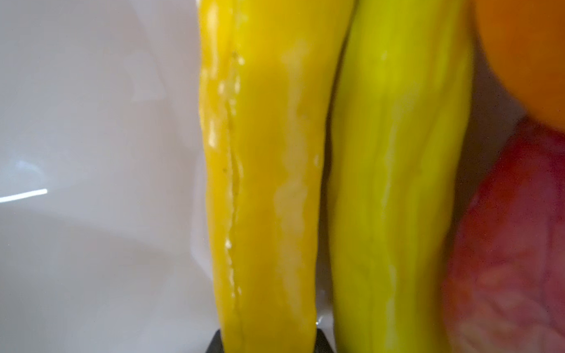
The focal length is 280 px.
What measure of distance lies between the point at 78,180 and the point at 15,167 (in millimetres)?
13

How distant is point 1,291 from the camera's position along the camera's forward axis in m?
0.064

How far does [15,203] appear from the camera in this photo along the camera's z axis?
0.065 metres

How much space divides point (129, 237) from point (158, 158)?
0.95 inches

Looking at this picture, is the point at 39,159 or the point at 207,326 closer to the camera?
the point at 39,159

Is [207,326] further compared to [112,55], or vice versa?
[207,326]

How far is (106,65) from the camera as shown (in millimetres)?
66

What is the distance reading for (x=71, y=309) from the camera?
7.2 centimetres

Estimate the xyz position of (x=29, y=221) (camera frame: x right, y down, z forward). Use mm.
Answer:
(-65, 11, 66)

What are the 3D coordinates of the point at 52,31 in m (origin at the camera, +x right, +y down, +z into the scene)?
(-0.051, -0.030, 0.059)

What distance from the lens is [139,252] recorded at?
8.0cm

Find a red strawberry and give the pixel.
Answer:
(553, 269)

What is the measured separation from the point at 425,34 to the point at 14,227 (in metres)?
0.102

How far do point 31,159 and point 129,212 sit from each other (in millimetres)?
26

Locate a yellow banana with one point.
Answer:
[267,163]

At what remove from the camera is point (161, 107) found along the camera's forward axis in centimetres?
7.3

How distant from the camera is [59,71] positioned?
2.44 inches

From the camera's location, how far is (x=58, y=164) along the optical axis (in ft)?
0.221
